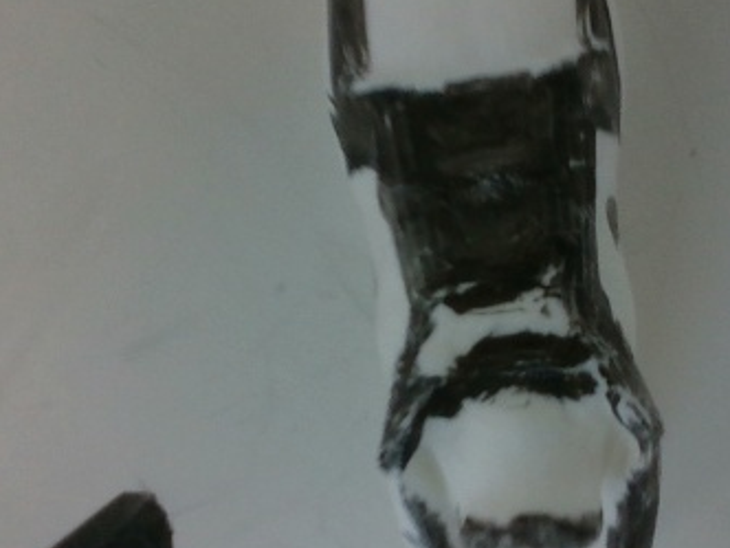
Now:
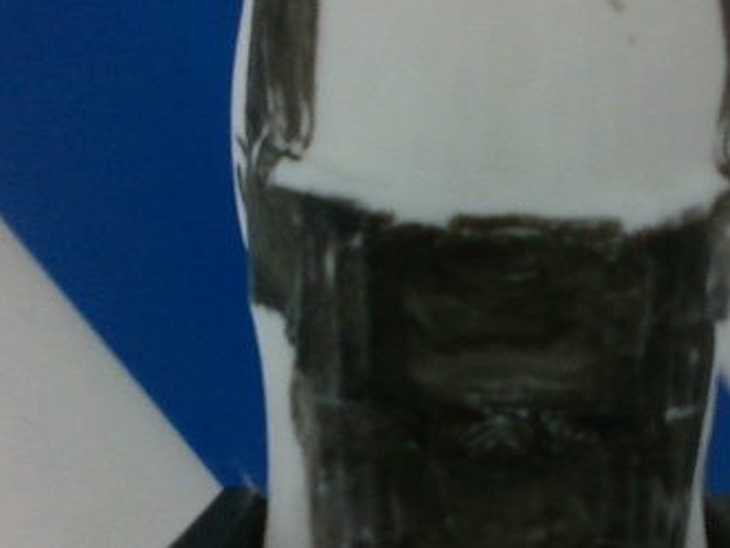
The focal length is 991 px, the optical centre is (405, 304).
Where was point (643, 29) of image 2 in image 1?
moved
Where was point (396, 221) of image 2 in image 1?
moved
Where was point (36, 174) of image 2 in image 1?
out of view
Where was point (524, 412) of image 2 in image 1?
moved
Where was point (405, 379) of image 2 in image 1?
moved
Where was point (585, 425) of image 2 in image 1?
moved
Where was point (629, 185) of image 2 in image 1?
moved
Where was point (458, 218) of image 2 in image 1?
moved
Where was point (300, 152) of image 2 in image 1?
moved
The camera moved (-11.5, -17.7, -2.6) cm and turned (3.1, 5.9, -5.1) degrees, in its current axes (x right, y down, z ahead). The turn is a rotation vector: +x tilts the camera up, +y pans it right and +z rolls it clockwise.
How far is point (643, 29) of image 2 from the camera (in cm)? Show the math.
Same point in image 1: it moved, so can't triangulate
Estimated depth ≈ 7.9 cm
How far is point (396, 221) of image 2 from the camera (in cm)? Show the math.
Same point in image 1: it moved, so can't triangulate
Estimated depth ≈ 7.9 cm
